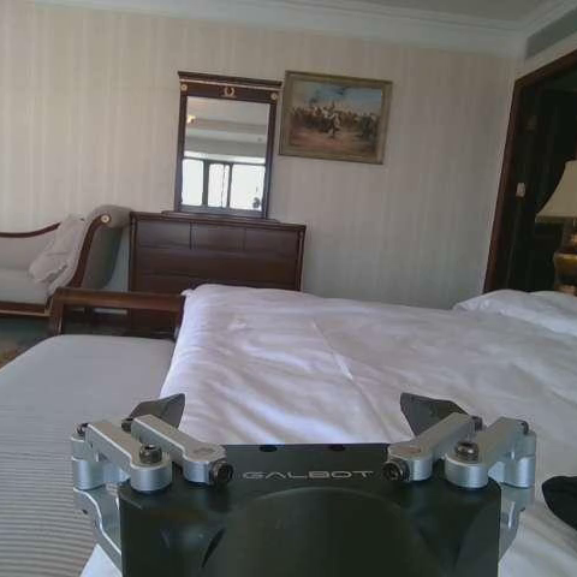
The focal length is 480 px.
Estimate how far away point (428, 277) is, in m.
3.766
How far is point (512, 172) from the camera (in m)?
3.563
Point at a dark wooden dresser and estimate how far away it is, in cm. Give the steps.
Location: (182, 251)
Edges: (131, 253), (302, 253)
Apparent span = 302 - 131 = 171 px
Physical span ≈ 112.2 cm
Depth = focal length * physical span / apparent span = 480 * 112.2 / 171 = 314.9 cm
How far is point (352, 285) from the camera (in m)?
3.728
